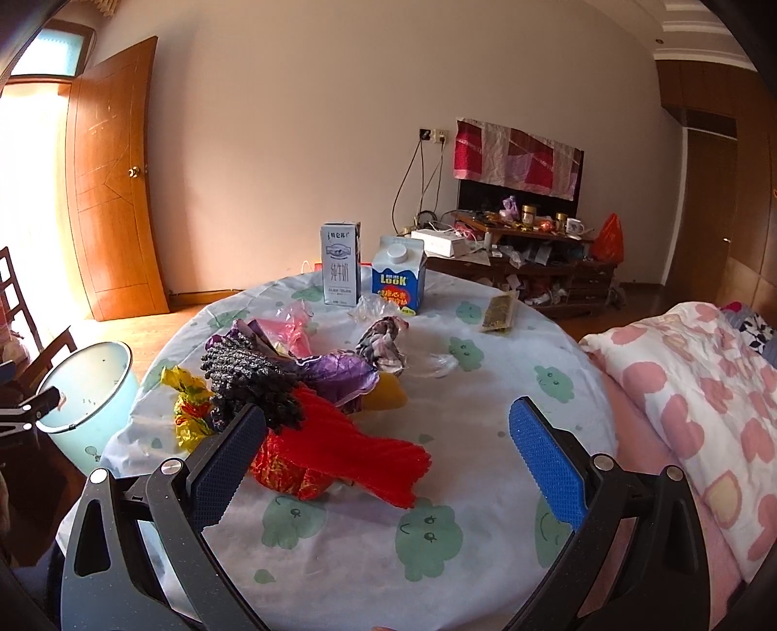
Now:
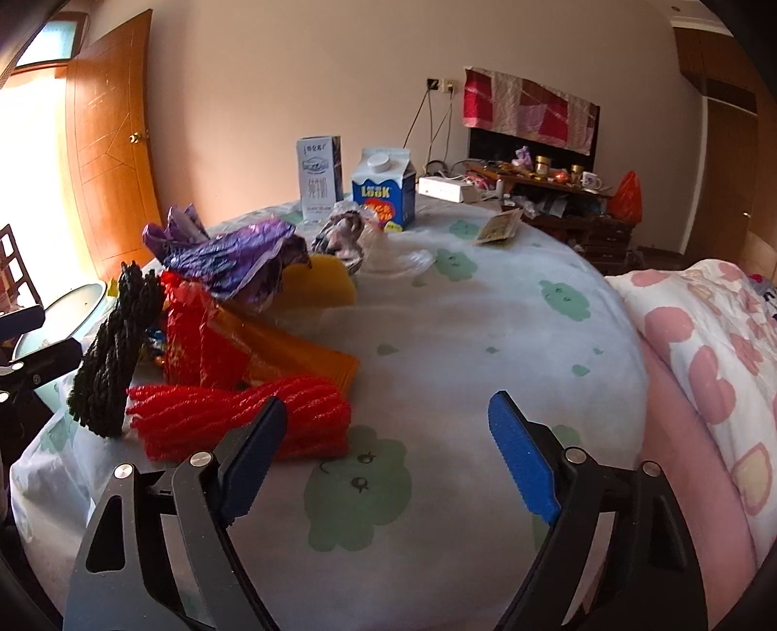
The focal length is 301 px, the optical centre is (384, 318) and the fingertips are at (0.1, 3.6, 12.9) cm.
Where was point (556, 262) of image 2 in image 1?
[547, 345]
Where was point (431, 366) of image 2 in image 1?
[459, 450]
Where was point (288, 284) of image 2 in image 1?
[364, 403]
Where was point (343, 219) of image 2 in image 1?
[386, 331]
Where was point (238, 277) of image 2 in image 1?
[329, 402]
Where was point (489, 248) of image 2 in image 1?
[492, 335]
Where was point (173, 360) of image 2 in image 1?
[275, 469]
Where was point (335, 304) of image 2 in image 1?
[390, 407]
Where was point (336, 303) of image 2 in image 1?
[391, 407]
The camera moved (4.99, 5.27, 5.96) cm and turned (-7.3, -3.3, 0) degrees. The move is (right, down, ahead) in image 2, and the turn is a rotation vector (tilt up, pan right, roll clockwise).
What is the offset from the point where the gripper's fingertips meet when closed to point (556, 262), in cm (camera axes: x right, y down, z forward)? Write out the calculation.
In image 1: (547, 345)
Lens distortion: too large to triangulate
Depth ≈ 29.1 cm
Right of the camera ≈ 19.2 cm
Down from the camera ≈ -6.2 cm
From the fingertips = (right, down, depth) − fingertips = (19.2, -6.2, 29.1) − (0.1, 3.6, 12.9) = (19.1, -9.8, 16.2) cm
If I closed now, would that point be between the fingertips? no
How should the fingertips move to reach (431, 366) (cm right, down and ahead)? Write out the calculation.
In image 1: (459, 450)
Lens distortion: too large to triangulate
Depth ≈ 18.0 cm
Right of the camera ≈ 2.9 cm
Down from the camera ≈ 3.0 cm
From the fingertips = (right, down, depth) − fingertips = (2.9, 3.0, 18.0) − (0.1, 3.6, 12.9) = (2.8, -0.6, 5.1) cm
If I closed now, would that point be between the fingertips? no
